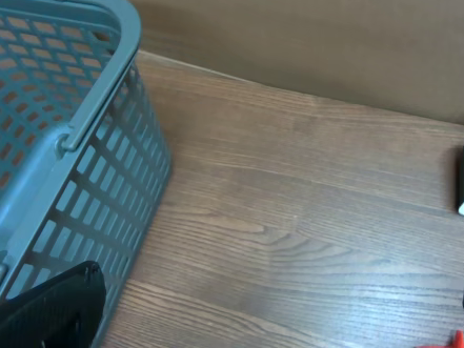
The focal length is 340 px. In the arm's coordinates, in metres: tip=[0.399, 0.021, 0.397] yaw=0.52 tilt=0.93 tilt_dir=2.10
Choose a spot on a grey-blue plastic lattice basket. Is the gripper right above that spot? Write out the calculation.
Grey-blue plastic lattice basket: pixel (57, 155)
Spot straight below the gripper: (279, 324)
Error right in the image ≈ -0.182 m
Error up in the image ≈ 0.116 m
Image right, in the arm's axes = (cos(yaw), sin(yaw)) = (cos(0.52), sin(0.52)) = (0.868, 0.497)
Image up, in the arm's axes = (-sin(yaw), cos(yaw)) = (-0.497, 0.868)
Move = error right × image right + error up × image up = -0.182 × (0.868, 0.497) + 0.116 × (-0.497, 0.868) = (-0.216, 0.010) m
New position = tip + move = (0.399, 0.021) + (-0.216, 0.010) = (0.183, 0.031) m
Length of the move = √((-0.216)² + 0.010²) = 0.216 m
Lined up (within 0.02 m)? 0.216 ≥ 0.02, so no
